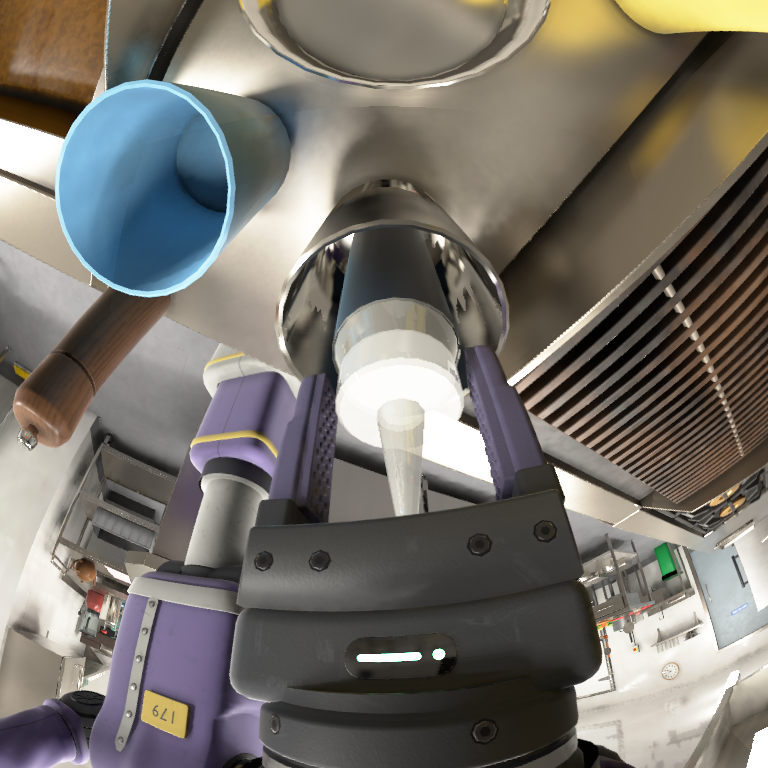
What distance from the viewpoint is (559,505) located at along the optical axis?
0.201 ft

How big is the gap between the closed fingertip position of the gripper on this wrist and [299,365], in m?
0.054

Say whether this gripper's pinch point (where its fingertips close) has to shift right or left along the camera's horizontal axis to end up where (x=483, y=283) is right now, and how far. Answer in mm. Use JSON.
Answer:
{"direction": "right", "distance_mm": 42}

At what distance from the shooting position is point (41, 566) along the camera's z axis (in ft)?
3.649

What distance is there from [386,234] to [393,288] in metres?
0.066

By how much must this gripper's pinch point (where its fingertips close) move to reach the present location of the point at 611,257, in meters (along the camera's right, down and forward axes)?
(0.132, -0.074, 0.044)

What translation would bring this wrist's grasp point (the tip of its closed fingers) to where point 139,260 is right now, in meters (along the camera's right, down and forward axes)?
(-0.136, -0.063, 0.019)

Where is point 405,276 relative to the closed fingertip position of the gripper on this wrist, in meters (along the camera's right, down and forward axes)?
(0.003, -0.040, 0.006)

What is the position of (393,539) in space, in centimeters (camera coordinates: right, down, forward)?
(0.2, 3.1, 6.5)

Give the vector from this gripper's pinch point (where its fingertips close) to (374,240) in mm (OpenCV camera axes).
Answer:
(-10, -72, 43)

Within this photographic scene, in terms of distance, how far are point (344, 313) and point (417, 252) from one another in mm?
58

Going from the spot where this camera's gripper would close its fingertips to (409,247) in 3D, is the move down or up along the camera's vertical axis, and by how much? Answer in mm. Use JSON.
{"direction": "up", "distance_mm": 65}

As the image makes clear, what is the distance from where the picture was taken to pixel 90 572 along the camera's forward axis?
130.9cm

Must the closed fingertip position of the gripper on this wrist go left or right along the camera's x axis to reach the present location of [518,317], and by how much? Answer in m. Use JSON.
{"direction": "right", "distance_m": 0.091}

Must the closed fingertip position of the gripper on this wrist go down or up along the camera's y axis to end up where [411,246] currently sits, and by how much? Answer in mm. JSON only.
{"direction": "up", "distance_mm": 66}

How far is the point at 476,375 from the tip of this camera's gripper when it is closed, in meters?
0.032

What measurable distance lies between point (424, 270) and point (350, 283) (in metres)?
0.033

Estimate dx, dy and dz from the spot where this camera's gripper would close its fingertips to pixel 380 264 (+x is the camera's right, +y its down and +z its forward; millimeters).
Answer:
(-7, -49, 16)

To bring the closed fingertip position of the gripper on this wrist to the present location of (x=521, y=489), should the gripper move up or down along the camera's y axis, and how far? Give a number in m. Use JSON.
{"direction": "down", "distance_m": 0.027}

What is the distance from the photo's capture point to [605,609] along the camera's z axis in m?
2.554
